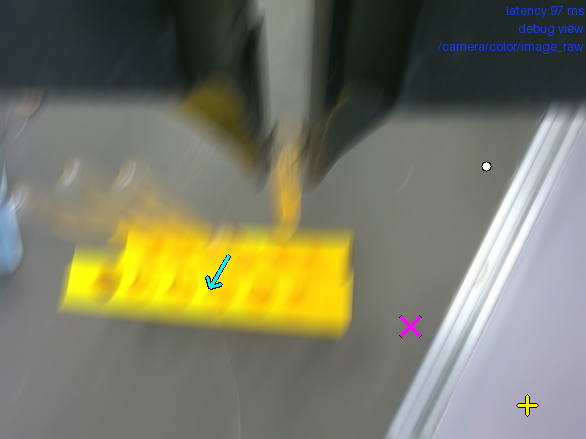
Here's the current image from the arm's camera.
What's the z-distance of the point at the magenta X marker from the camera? 35 cm
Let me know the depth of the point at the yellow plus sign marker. 33 cm
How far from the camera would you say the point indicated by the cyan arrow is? 28 cm
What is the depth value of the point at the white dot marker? 37 cm
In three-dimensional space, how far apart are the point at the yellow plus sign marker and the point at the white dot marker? 23 cm
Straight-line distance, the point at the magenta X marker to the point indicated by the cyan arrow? 20 cm
